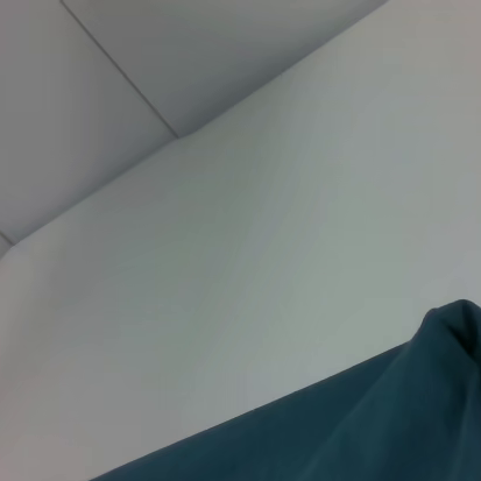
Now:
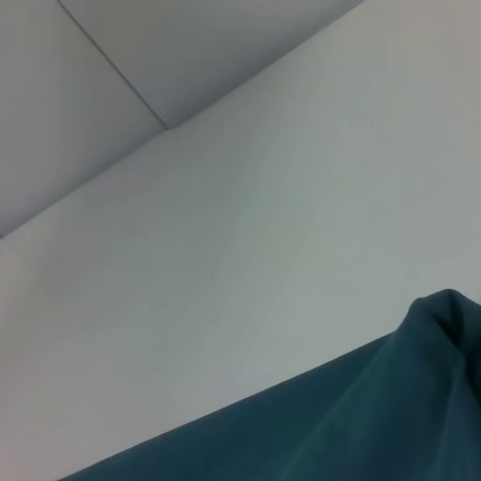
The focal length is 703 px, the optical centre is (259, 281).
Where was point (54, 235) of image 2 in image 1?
[65, 243]
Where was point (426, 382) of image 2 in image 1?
[441, 393]
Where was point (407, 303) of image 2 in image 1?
[420, 312]
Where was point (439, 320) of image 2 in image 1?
[454, 331]
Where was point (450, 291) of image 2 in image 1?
[464, 302]
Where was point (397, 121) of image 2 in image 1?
[408, 130]
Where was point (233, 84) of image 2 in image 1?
[243, 93]
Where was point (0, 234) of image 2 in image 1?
[12, 242]
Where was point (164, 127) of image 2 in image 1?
[175, 136]
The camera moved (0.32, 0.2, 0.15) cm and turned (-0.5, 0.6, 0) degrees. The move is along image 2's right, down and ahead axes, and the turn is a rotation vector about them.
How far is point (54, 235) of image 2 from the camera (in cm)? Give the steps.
In image 1: (65, 243)
Lens distortion: small
Corrected for the turn = (65, 243) rotated by (0.5, -0.6, 0) degrees = (57, 237)
Disparity in x = 57 - 54 = 3 px, too small to triangulate
Depth by eye ~ 102.2 cm
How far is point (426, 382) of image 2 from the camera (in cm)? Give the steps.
In image 1: (441, 393)
Lens distortion: small
Corrected for the turn = (441, 393) rotated by (0.5, -0.6, 0) degrees = (433, 386)
Disparity in x = 433 - 426 = 7 px, too small to triangulate
Depth by eye ~ 30.4 cm
